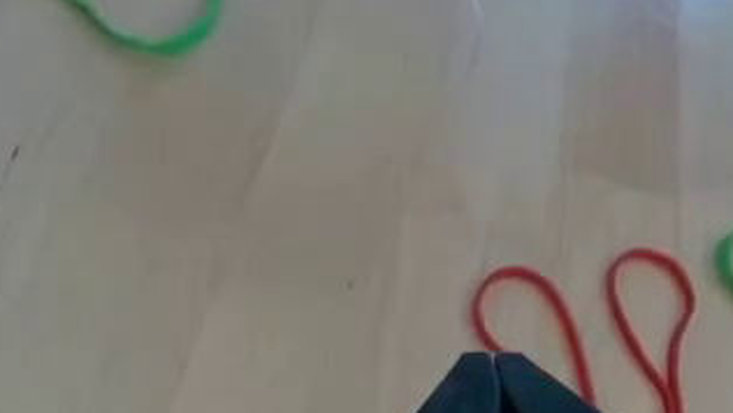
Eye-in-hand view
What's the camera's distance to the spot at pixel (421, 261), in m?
0.227
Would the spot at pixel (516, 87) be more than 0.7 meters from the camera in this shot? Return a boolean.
false
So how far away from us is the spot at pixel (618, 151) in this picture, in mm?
269
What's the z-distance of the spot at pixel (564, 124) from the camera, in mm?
271
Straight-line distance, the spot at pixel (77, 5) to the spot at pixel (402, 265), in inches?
5.4
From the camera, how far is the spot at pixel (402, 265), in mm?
225
